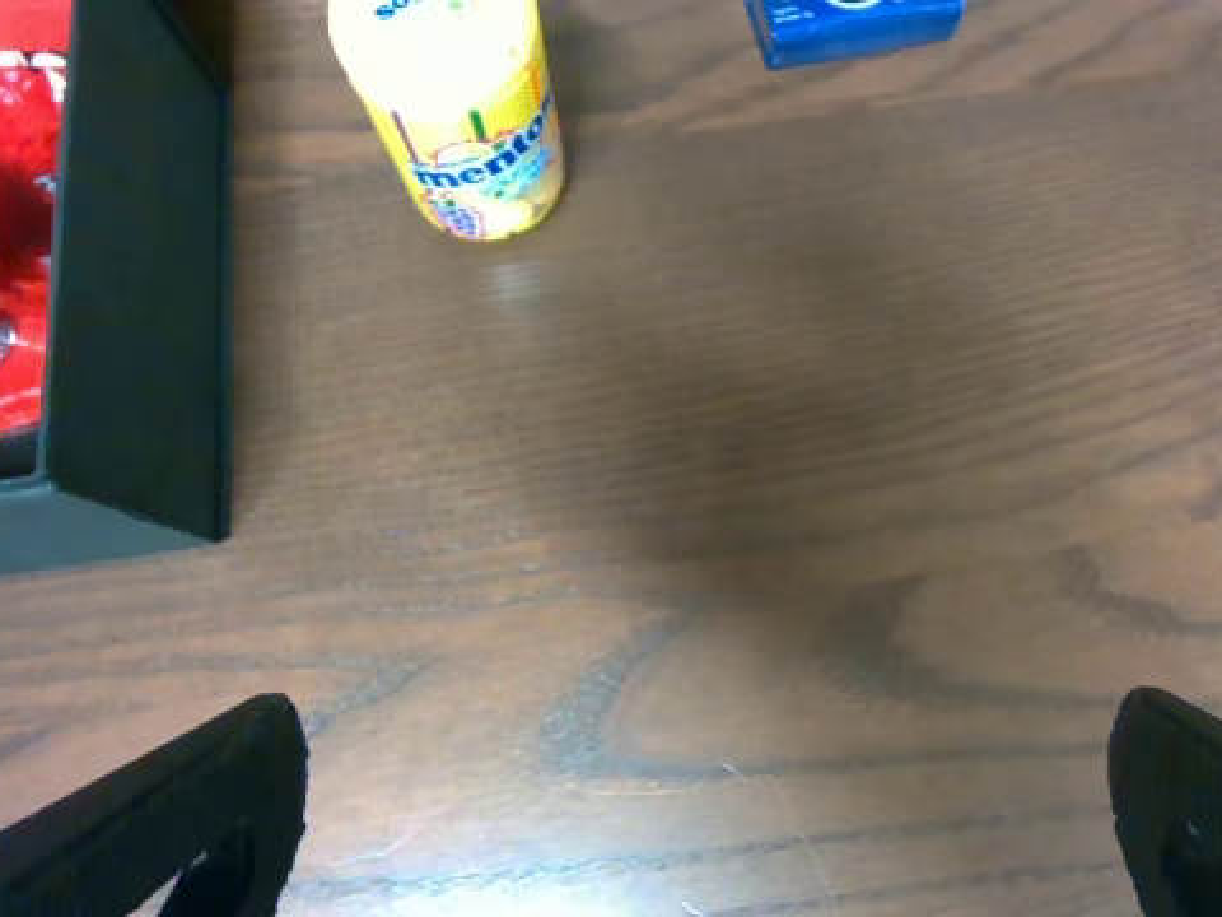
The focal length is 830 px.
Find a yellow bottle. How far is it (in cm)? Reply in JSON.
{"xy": [444, 67], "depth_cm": 21.9}
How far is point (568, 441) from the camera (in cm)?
27.9
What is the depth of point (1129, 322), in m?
0.296
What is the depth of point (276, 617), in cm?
26.0
